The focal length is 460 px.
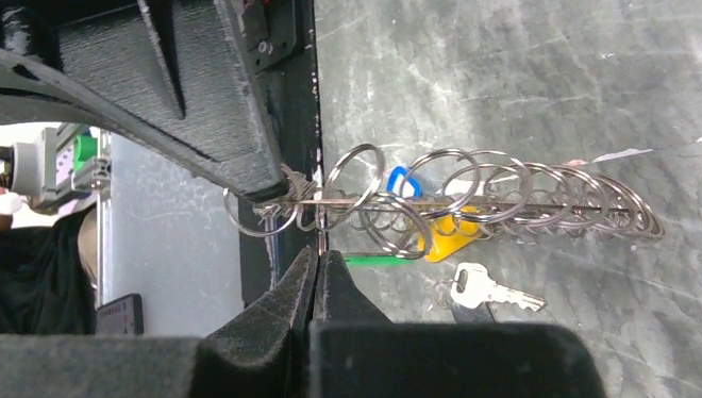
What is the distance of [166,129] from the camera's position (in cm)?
13.5

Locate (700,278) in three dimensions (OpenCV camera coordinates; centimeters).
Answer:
(14.5, 3.3, 19.3)

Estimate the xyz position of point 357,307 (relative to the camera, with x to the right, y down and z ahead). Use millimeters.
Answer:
(1, 22, 94)

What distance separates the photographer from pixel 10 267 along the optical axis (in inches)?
35.88

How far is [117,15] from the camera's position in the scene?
145 millimetres

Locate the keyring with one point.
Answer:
(477, 204)

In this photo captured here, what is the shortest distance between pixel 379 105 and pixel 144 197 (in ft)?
1.391

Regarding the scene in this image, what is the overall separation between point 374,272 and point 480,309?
8.4cm

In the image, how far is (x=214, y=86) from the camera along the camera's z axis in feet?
0.454

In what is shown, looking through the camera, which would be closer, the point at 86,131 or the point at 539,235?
the point at 539,235

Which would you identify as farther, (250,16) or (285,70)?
(250,16)

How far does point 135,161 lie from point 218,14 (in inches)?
22.63

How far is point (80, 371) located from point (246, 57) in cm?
12.2

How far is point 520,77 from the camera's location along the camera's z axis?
254 mm

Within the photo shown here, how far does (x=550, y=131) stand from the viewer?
0.791 feet

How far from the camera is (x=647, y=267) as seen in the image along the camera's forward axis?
0.207 metres

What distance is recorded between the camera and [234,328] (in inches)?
3.25

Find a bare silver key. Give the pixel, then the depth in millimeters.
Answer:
(482, 289), 259 millimeters

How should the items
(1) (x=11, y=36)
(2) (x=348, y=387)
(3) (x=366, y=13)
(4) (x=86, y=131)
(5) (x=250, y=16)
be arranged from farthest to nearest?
(4) (x=86, y=131) > (5) (x=250, y=16) > (3) (x=366, y=13) > (1) (x=11, y=36) > (2) (x=348, y=387)
